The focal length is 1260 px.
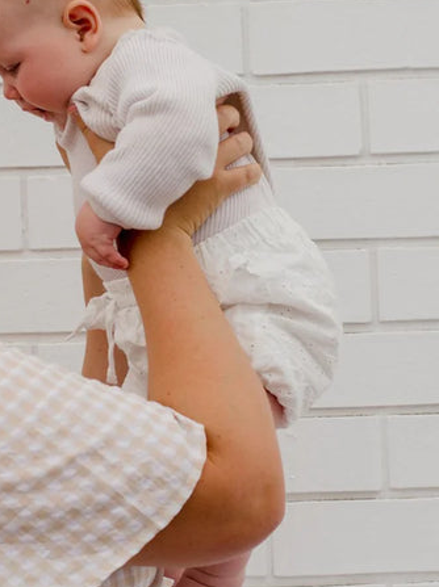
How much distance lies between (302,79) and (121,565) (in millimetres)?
1005

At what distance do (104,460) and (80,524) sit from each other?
0.07 meters

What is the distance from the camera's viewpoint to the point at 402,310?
196 centimetres

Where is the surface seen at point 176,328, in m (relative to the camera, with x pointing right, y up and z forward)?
(-0.04, -0.04, 1.25)

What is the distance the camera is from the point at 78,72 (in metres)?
1.43

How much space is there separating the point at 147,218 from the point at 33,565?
0.37 m

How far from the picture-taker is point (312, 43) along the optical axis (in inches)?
77.2

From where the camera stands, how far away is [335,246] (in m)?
1.96

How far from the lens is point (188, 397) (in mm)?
1212

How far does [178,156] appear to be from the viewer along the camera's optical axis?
4.21ft

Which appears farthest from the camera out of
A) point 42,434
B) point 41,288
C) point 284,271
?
point 41,288

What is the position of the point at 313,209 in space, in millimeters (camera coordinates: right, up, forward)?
(144, 129, 1956)

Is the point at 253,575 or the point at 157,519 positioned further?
the point at 253,575

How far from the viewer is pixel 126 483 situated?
1155 millimetres

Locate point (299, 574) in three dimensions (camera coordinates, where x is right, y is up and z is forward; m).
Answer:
(0.12, -0.43, 1.94)

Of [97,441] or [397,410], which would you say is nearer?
[97,441]

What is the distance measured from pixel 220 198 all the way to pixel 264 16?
67 cm

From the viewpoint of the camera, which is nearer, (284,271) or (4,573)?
(4,573)

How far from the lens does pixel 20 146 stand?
1947mm

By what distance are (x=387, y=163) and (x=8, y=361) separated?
95 centimetres

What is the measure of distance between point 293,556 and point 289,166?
0.60 m

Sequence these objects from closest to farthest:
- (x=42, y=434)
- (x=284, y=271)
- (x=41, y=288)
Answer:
(x=42, y=434), (x=284, y=271), (x=41, y=288)

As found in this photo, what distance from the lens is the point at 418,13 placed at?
1.97 metres
